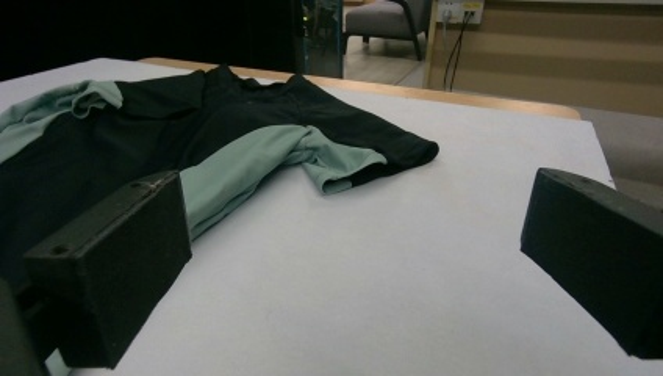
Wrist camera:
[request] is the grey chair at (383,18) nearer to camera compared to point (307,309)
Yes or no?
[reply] no
